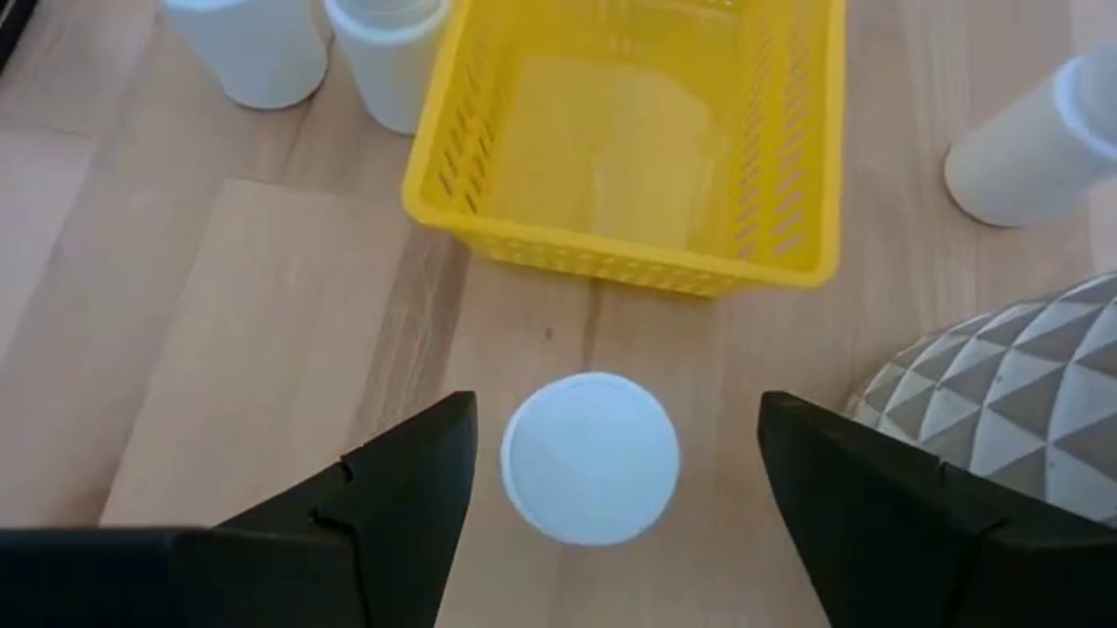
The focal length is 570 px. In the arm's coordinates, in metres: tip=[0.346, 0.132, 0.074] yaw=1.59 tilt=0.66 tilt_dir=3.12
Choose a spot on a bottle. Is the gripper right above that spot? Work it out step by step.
Bottle: pixel (1030, 163)
Going straight down, the gripper lands at: (608, 419)
Offset right in the picture ~ 0.149 m
Offset up in the picture ~ 0.089 m
Picture right, in the arm's axes = (cos(yaw), sin(yaw)) = (cos(1.59), sin(1.59)) = (-0.019, 1.000)
Picture up, in the arm's axes = (-sin(yaw), cos(yaw)) = (-1.000, -0.019)
Move = offset right * picture right + offset up * picture up = 0.149 * (-0.019, 1.000) + 0.089 * (-1.000, -0.019) = (-0.092, 0.147) m
Target = tip + move = (0.346, 0.132) + (-0.092, 0.147) = (0.254, 0.279) m
Distance to move = sqrt((-0.092)**2 + 0.147**2) = 0.173 m
Lined up (within 0.02 m)? 0.173 >= 0.02, so no
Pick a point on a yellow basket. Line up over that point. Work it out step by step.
Yellow basket: pixel (625, 156)
Going straight down, the gripper lands at: (608, 419)
Offset right in the picture ~ 0.017 m
Offset up in the picture ~ 0.107 m
Picture right, in the arm's axes = (cos(yaw), sin(yaw)) = (cos(1.59), sin(1.59)) = (-0.019, 1.000)
Picture up, in the arm's axes = (-sin(yaw), cos(yaw)) = (-1.000, -0.019)
Move = offset right * picture right + offset up * picture up = 0.017 * (-0.019, 1.000) + 0.107 * (-1.000, -0.019) = (-0.107, 0.015) m
Target = tip + move = (0.346, 0.132) + (-0.107, 0.015) = (0.239, 0.147) m
Distance to move = sqrt((-0.107)**2 + 0.015**2) = 0.108 m
Lined up before moving (within 0.02 m)? 0.108 >= 0.02, so no
